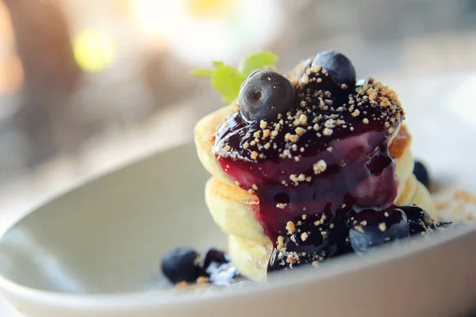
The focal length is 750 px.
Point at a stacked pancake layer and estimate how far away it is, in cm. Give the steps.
Position in the image: (247, 204)
Opposite edges: (207, 204), (419, 183)
Size in the image = √((419 − 207)² + (204 − 183)²) = 213 px
True size ≈ 6.5 cm
Depth = focal length × true size ÷ size in the image = 750 × 6.5 ÷ 213 = 22.9 cm
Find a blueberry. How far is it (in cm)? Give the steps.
Position in the image: (377, 228)
Opposite edges: (349, 235), (406, 220)
Size in the image = √((406 − 349)² + (235 − 220)²) = 59 px
True size ≈ 1.5 cm
Depth = focal length × true size ÷ size in the image = 750 × 1.5 ÷ 59 = 19.1 cm
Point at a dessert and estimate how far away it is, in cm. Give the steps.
Position in the image: (309, 167)
Opposite edges: (202, 162), (412, 169)
Size in the image = √((412 − 202)² + (169 − 162)²) = 210 px
True size ≈ 5.8 cm
Depth = focal length × true size ÷ size in the image = 750 × 5.8 ÷ 210 = 20.7 cm
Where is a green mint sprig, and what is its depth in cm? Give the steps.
Position in the image: (236, 75)
Opposite edges: (193, 75), (277, 56)
Size in the image = √((277 − 193)² + (75 − 56)²) = 86 px
True size ≈ 2.8 cm
Depth = focal length × true size ÷ size in the image = 750 × 2.8 ÷ 86 = 24.4 cm
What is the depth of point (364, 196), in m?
0.202
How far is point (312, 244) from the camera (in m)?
0.197
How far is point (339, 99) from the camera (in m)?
0.214
